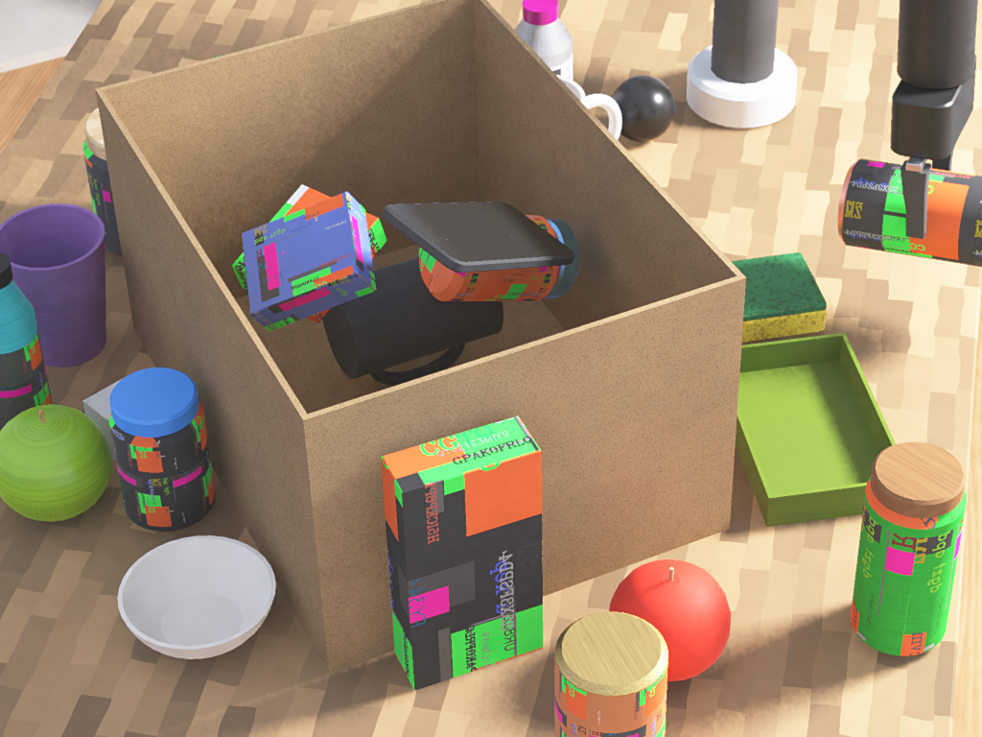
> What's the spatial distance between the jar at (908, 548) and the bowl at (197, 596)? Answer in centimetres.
47
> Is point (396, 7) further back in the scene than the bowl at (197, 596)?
yes
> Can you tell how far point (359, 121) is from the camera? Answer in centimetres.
170
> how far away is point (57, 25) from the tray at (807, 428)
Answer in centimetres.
214
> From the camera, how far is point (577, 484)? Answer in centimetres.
144
